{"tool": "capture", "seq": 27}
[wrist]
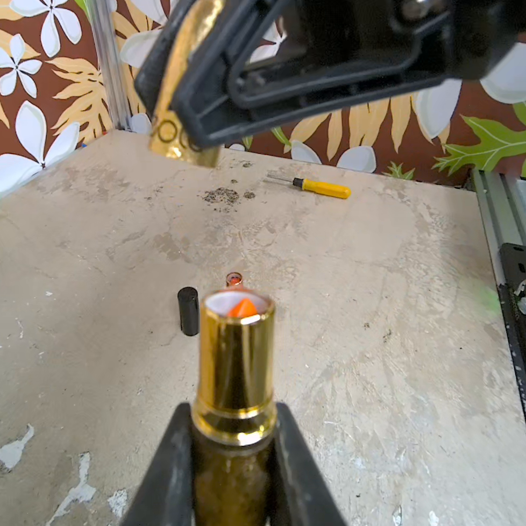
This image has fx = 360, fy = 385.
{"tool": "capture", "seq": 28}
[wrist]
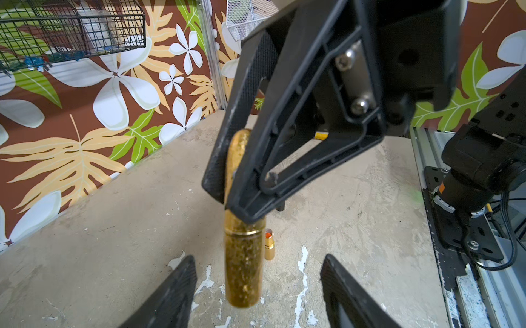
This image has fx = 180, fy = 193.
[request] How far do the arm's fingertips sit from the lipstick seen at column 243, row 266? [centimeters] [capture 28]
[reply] 2.1 cm.
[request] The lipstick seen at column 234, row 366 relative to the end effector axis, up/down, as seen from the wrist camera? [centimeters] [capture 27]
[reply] Up by 3.2 cm.
